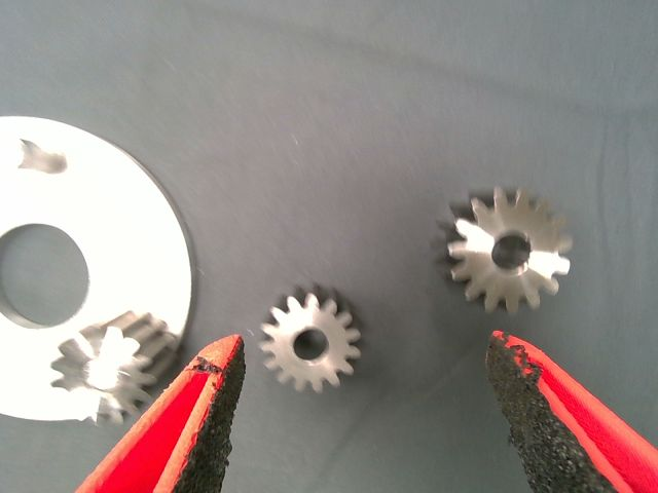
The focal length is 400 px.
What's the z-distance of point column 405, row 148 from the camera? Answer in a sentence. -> Relative to the camera, point column 405, row 148 sits at a depth of 173 millimeters.
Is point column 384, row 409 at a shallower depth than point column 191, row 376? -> No
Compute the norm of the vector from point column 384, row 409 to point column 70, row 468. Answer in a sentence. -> From point column 384, row 409 to point column 70, row 468 it is 145 millimeters.
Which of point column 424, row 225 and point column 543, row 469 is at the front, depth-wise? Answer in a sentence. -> Between point column 543, row 469 and point column 424, row 225, the nearer to the camera turns out to be point column 543, row 469.
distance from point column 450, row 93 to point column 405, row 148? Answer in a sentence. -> The real-world distance between point column 450, row 93 and point column 405, row 148 is approximately 31 millimeters.
